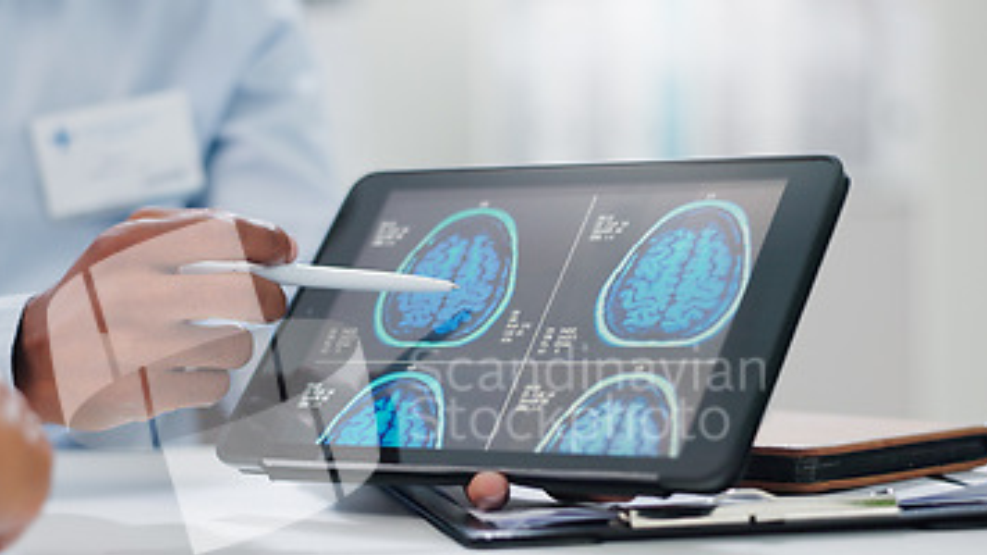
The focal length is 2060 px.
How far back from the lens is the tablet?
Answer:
29.2 inches.
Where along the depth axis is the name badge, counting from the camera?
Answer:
47.7 inches.
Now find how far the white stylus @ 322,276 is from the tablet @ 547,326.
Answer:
3.4 inches.
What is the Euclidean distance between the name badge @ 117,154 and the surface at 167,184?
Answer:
1.4 inches.
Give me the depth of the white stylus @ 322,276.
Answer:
30.1 inches.
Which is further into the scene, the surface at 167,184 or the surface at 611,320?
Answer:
The surface at 167,184.
